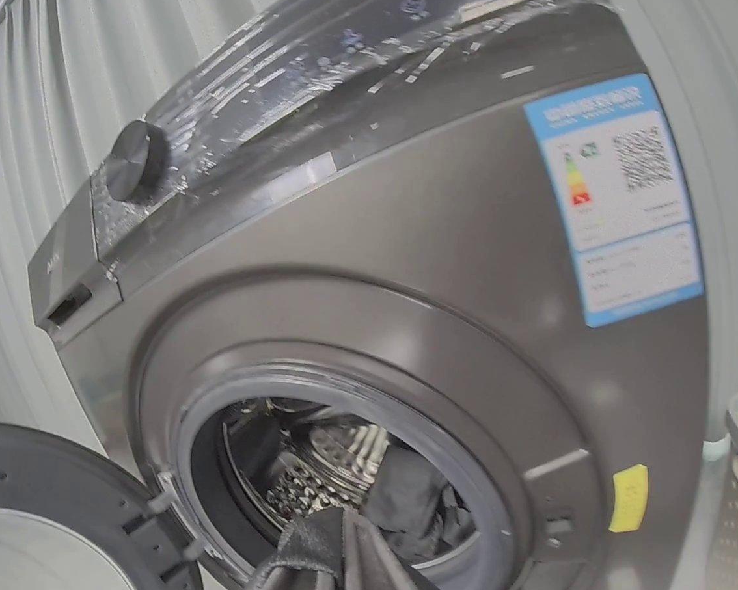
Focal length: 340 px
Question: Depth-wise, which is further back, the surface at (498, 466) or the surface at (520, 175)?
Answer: The surface at (498, 466)

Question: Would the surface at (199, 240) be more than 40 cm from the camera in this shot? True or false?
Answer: False

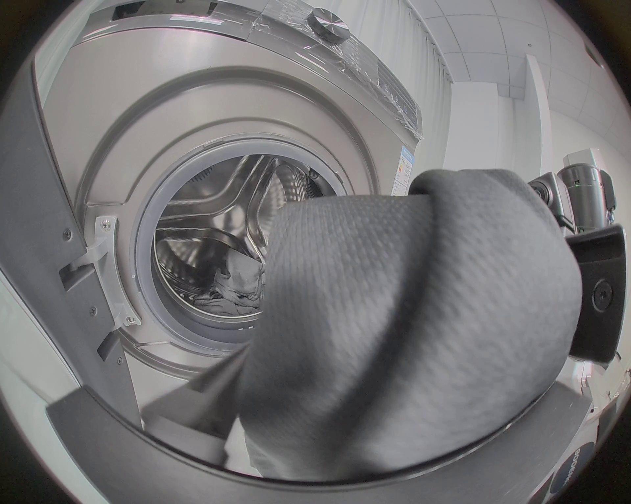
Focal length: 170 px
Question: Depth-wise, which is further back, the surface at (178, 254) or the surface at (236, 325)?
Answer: The surface at (178, 254)

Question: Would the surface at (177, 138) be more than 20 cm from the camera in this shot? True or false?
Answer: False

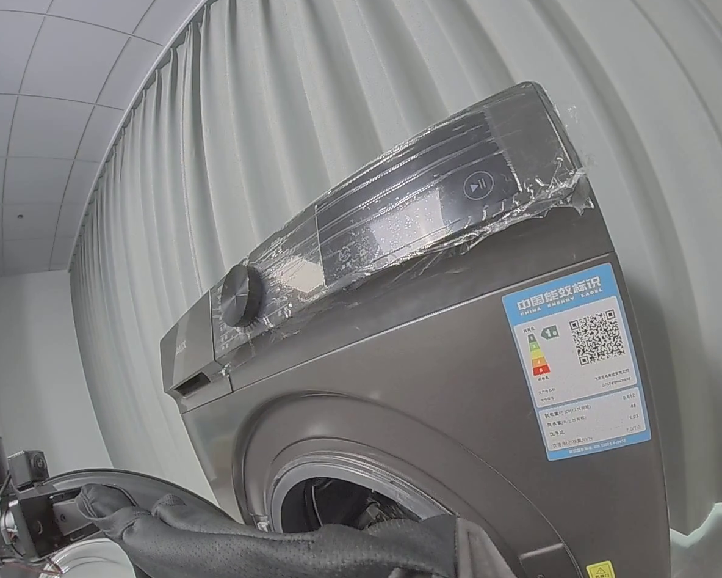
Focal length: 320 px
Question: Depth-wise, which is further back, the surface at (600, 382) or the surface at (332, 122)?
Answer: The surface at (332, 122)

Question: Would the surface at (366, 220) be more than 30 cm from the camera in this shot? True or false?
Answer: False

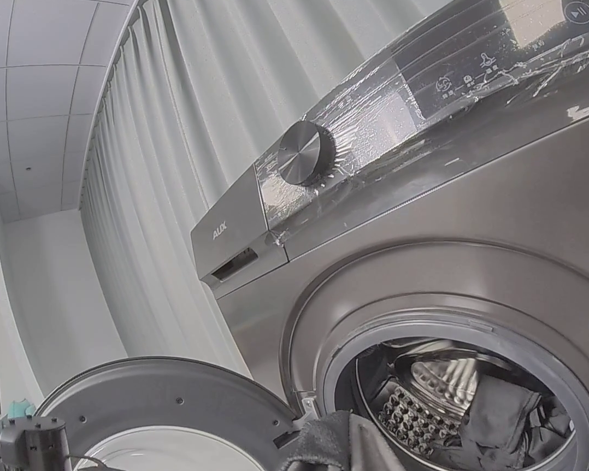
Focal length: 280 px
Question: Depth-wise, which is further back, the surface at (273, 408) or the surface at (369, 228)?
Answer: The surface at (273, 408)

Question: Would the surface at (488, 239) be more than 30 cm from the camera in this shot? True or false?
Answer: False

